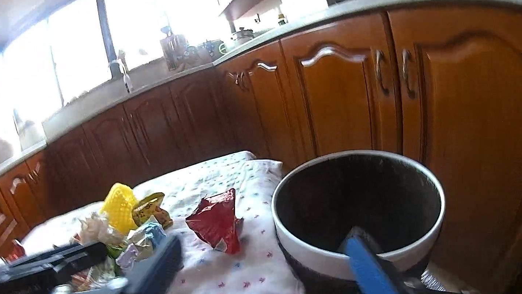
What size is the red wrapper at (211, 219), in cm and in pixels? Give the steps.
True span: about 6.1 cm
Edge pixels: (209, 196), (215, 248)
Span in the image = sqrt((215 - 209)^2 + (248 - 196)^2) = 52 px
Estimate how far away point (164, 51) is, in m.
1.62
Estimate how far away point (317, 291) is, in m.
0.20
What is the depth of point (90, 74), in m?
1.57
